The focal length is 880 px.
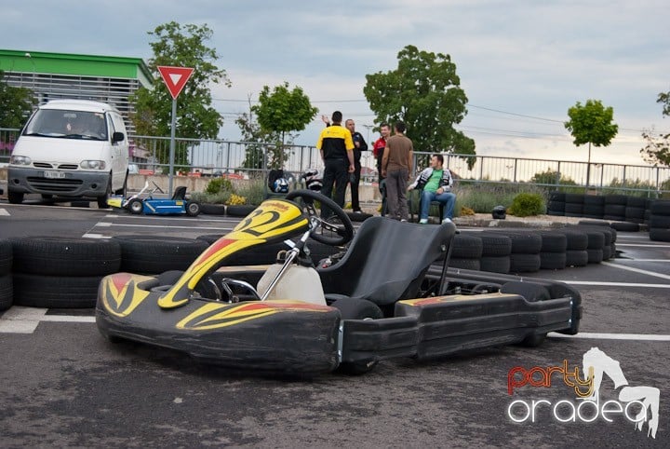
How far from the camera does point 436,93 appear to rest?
57.8m

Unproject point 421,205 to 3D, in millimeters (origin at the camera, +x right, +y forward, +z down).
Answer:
(1536, 15711, -340)

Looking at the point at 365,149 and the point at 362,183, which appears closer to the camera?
the point at 365,149

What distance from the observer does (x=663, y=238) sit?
1702 centimetres

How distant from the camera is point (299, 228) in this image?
5055 mm

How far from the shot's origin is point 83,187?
15.2 metres

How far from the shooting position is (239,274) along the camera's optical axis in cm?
562

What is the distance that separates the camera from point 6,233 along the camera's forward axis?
10289mm

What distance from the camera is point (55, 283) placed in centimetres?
607

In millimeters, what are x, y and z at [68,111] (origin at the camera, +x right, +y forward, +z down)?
(-4869, 16078, -2065)

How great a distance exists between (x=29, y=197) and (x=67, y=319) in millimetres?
12601

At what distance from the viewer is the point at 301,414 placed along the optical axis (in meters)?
3.87

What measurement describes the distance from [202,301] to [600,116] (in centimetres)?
2801

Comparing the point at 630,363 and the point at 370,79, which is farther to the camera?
the point at 370,79

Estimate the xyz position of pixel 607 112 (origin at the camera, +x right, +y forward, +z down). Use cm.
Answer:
(948, 3066, -390)

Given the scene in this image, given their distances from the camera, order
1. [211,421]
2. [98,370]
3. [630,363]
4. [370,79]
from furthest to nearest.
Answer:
[370,79] → [630,363] → [98,370] → [211,421]

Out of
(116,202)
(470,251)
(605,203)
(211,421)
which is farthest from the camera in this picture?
(605,203)

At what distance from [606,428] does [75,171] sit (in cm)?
1259

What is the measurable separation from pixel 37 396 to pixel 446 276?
9.60ft

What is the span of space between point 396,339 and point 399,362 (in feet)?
1.51

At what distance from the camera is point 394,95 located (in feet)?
193

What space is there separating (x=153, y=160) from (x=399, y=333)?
19.5m

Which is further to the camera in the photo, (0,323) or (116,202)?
(116,202)
